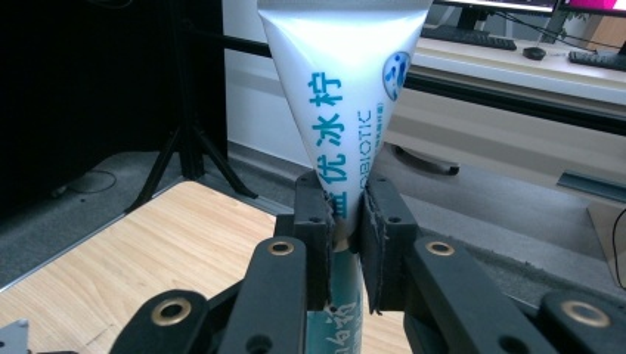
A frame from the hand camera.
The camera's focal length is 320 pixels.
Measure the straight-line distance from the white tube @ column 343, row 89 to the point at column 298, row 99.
Around 11 millimetres, point to point.
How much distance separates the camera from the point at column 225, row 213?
About 533 millimetres.
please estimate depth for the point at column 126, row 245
I'd estimate 459 millimetres.
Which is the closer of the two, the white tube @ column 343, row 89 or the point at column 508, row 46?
I'd say the white tube @ column 343, row 89.
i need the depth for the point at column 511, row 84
The point at column 511, row 84 sits about 1030 millimetres away.
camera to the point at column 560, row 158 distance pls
It's roughly 1128 millimetres from the lens.
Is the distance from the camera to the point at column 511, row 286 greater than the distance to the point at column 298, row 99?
Yes
